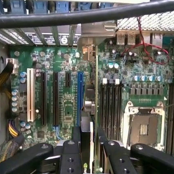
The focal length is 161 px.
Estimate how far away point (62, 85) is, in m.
0.28
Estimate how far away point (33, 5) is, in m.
0.15
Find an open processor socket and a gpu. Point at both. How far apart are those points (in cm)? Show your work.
Open processor socket: at (143, 128), depth ≈ 28.6 cm
Gpu: at (86, 153), depth ≈ 13.5 cm
Gap across the image ≈ 11.5 cm
Depth gap = 28.6 - 13.5 = 15.1 cm
Total distance = √(gap across the image² + depth gap²) = √(11.5² + 15.1²) = 19.0 cm
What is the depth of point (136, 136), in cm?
28.5
